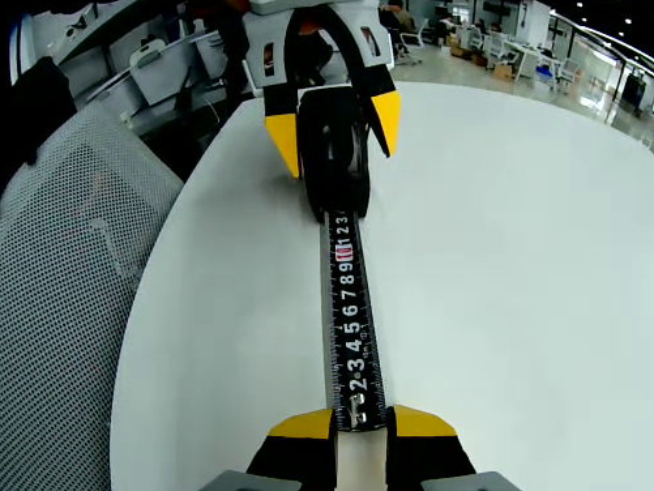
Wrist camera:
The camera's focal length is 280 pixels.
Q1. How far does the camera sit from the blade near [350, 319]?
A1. 5.5 inches.

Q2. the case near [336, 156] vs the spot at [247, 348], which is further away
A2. The case near [336, 156].

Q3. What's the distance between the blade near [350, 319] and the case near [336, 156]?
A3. 4.3 inches.

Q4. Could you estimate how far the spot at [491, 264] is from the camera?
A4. 6.4 inches.

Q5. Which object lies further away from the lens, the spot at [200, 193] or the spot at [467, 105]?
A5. The spot at [467, 105].

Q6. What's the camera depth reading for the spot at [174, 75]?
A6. 37.8 inches.

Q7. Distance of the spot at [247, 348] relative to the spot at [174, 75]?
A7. 53.6 inches.

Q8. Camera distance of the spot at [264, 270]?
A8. 7.3 inches.

